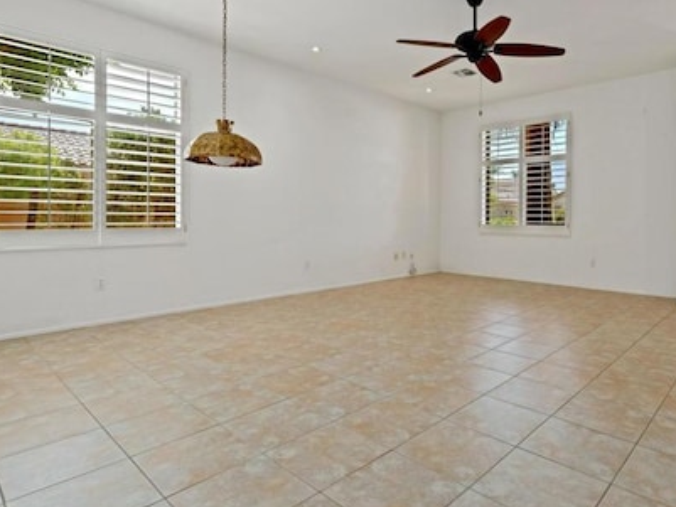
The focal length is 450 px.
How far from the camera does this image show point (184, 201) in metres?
5.29

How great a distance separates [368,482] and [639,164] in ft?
19.9

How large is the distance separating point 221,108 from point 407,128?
352 cm

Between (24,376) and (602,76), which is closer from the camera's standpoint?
(24,376)

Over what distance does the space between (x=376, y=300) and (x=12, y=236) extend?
3.72 m

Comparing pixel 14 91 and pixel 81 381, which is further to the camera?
pixel 14 91

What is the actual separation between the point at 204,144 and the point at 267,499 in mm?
2467

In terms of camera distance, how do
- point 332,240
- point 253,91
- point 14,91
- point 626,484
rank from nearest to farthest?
point 626,484 → point 14,91 → point 253,91 → point 332,240

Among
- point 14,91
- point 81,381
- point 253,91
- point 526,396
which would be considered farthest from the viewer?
point 253,91

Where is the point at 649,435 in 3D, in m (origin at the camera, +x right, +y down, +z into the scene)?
(1.58, 0.92, 2.15)

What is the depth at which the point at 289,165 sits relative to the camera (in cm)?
620

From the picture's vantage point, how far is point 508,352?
11.6ft

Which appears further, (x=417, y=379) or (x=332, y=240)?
(x=332, y=240)

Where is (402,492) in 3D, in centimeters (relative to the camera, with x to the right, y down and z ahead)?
(27, 95, 186)

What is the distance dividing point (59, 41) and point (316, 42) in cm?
248

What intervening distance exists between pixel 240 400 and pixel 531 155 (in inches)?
243

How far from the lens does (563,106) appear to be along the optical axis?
6.52 m

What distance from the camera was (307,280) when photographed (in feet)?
21.4

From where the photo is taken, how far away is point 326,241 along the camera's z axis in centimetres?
673

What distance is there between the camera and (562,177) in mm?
6644

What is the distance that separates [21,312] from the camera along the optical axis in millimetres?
4428

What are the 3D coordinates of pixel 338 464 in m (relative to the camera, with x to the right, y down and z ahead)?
(0.02, 0.93, 2.10)

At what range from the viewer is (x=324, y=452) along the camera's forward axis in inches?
86.8
